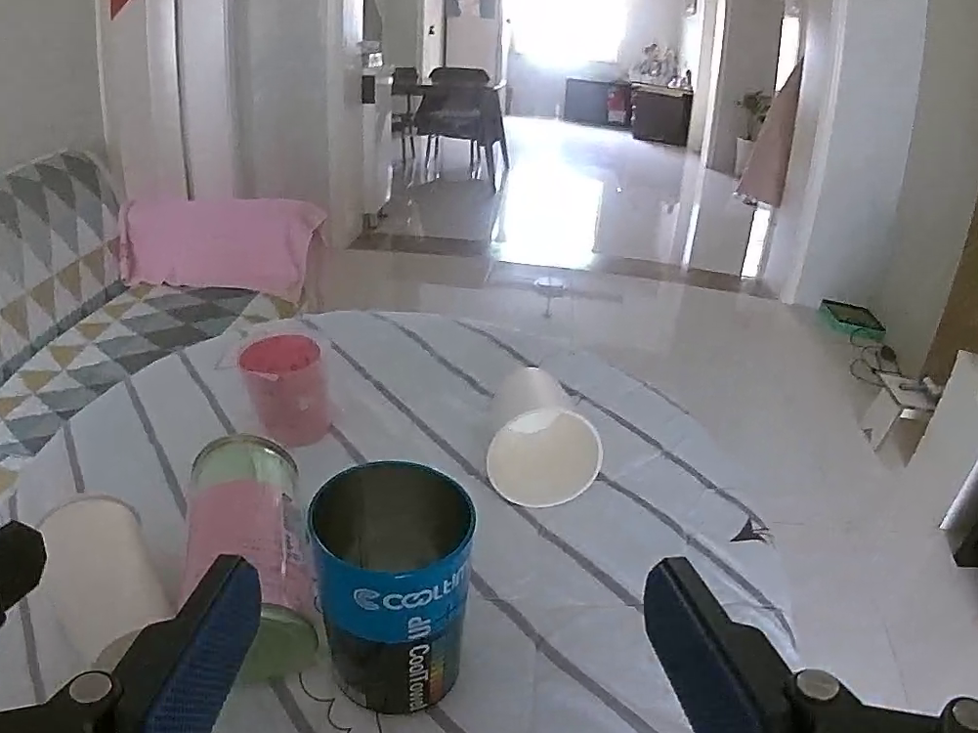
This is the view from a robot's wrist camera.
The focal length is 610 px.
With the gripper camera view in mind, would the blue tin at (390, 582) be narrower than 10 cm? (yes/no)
Yes
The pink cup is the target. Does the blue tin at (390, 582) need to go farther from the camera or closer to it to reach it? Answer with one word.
Farther
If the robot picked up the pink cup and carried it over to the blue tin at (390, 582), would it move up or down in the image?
Down
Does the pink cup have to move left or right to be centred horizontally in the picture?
Right
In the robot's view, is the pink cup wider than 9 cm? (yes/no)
No
